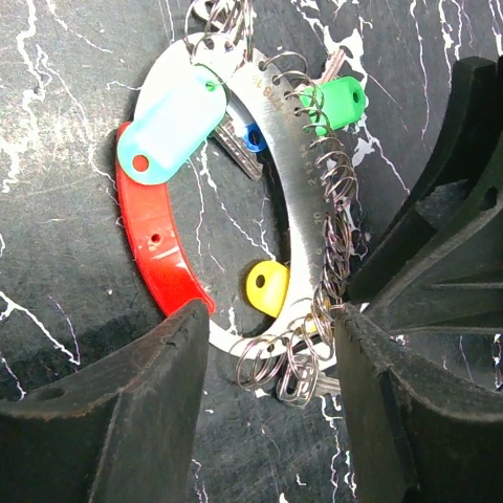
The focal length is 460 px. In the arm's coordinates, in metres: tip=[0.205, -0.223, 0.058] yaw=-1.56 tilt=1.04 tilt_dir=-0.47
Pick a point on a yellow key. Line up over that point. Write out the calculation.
Yellow key: pixel (267, 277)
Going straight down, the gripper lands at: (204, 298)
Gap right in the picture ≈ 0.028 m
Gap up in the picture ≈ 0.008 m
Picture right, in the arm's axes = (cos(yaw), sin(yaw)) = (cos(-1.56), sin(-1.56)) = (0.011, -1.000)
Picture up, in the arm's axes = (-sin(yaw), cos(yaw)) = (1.000, 0.011)
Move = gap right × picture right + gap up × picture up = 0.028 × (0.011, -1.000) + 0.008 × (1.000, 0.011) = (0.008, -0.028) m
Target = tip + move = (0.205, -0.223) + (0.008, -0.028) = (0.213, -0.251) m
Length of the move = √(0.008² + (-0.028)²) = 0.029 m
Lined up already (within 0.02 m)? 0.029 ≥ 0.02, so no
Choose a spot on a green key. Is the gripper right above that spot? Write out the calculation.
Green key: pixel (345, 104)
Going straight down, the gripper lands at: (204, 298)
Gap right in the picture ≈ 0.072 m
Gap up in the picture ≈ 0.091 m
Picture right, in the arm's axes = (cos(yaw), sin(yaw)) = (cos(-1.56), sin(-1.56)) = (0.011, -1.000)
Picture up, in the arm's axes = (-sin(yaw), cos(yaw)) = (1.000, 0.011)
Move = gap right × picture right + gap up × picture up = 0.072 × (0.011, -1.000) + 0.091 × (1.000, 0.011) = (0.092, -0.071) m
Target = tip + move = (0.205, -0.223) + (0.092, -0.071) = (0.297, -0.294) m
Length of the move = √(0.092² + (-0.071)²) = 0.116 m
Lined up (within 0.02 m)? 0.116 ≥ 0.02, so no
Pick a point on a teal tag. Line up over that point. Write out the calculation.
Teal tag: pixel (166, 133)
Going straight down, the gripper lands at: (204, 298)
Gap right in the picture ≈ -0.023 m
Gap up in the picture ≈ 0.059 m
Picture right, in the arm's axes = (cos(yaw), sin(yaw)) = (cos(-1.56), sin(-1.56)) = (0.011, -1.000)
Picture up, in the arm's axes = (-sin(yaw), cos(yaw)) = (1.000, 0.011)
Move = gap right × picture right + gap up × picture up = -0.023 × (0.011, -1.000) + 0.059 × (1.000, 0.011) = (0.059, 0.024) m
Target = tip + move = (0.205, -0.223) + (0.059, 0.024) = (0.264, -0.199) m
Length of the move = √(0.059² + 0.024²) = 0.064 m
Lined up already (within 0.02 m)? 0.064 ≥ 0.02, so no
